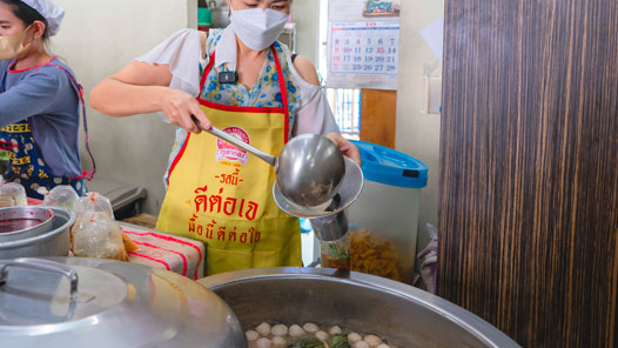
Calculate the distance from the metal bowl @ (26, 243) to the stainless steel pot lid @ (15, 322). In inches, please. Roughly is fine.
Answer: 13 in.
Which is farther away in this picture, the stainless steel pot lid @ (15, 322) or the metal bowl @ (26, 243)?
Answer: The metal bowl.
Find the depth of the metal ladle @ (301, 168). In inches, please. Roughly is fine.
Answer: 43 in.
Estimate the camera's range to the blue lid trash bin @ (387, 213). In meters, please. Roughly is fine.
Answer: 1.78 m.
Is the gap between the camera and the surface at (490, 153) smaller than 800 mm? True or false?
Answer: False.
